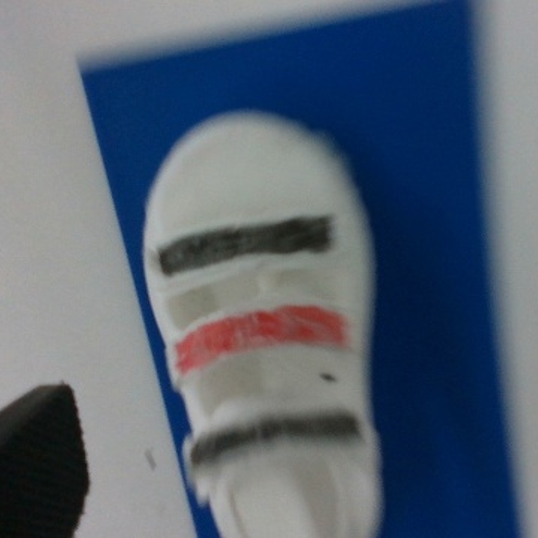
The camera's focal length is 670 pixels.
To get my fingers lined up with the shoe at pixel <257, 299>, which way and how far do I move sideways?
Measured left/right from the fingertips, the shoe at pixel <257, 299> sits 2.6cm left.

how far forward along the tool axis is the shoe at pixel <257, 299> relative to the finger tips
Measured along the approach axis, the fingertips are short of the shoe at pixel <257, 299> by 7.6cm.

